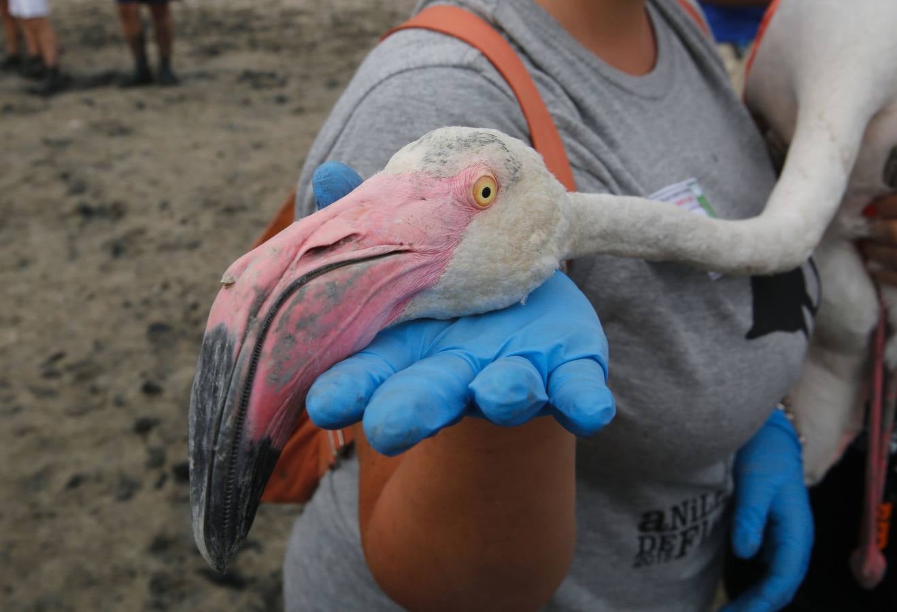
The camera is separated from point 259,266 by 13.8 inches.
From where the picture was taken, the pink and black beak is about 13.7 inches away.
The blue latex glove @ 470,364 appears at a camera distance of 14.2 inches.
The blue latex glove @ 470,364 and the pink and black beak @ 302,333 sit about 2.4 inches from each other.
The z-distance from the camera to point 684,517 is 21.2 inches.
